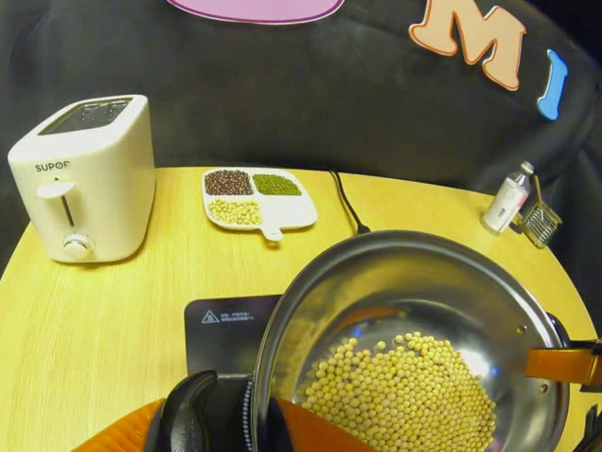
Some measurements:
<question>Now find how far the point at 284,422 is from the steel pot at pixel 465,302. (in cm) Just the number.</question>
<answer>20.7</answer>
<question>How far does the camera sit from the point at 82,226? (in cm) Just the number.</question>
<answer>23.9</answer>
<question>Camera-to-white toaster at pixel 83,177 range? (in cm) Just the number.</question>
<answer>20.9</answer>
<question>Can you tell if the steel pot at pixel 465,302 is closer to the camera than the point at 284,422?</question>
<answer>nope</answer>
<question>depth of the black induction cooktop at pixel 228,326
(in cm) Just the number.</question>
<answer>21.2</answer>
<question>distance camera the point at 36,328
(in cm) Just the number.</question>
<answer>19.6</answer>
